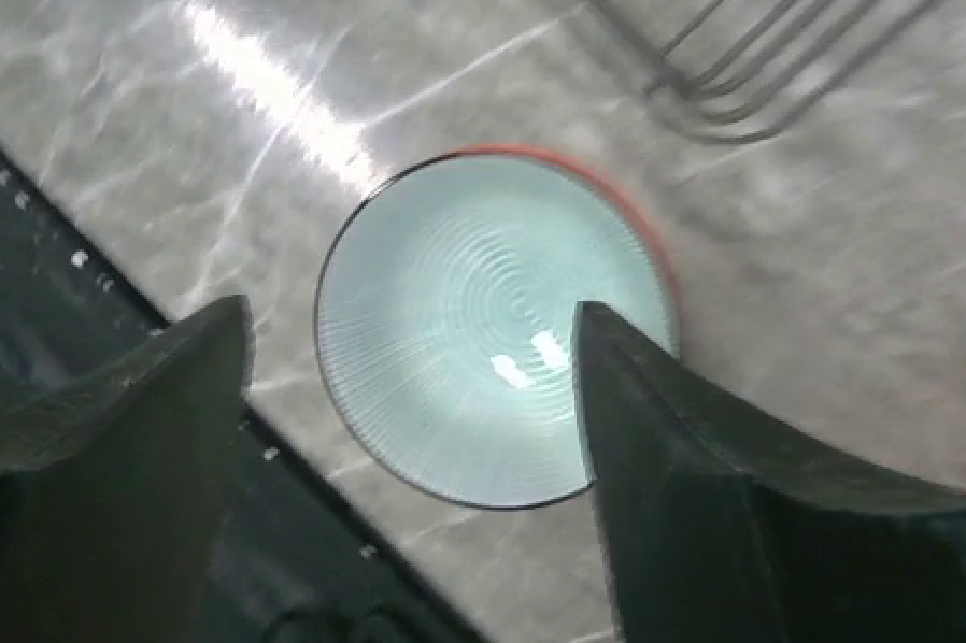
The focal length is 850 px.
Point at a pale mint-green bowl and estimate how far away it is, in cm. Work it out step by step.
Position in the image: (457, 276)
Opposite edges: (392, 469), (582, 174)
Size in the image = √((582 - 392)² + (469 - 174)²) = 351 px
Actual size ≈ 11.5 cm
Distance from the camera = focal length × actual size / size in the image = 850 × 11.5 / 351 = 27.8 cm
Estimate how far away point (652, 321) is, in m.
0.277
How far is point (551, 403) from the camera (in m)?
0.296
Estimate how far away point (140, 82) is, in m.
0.363
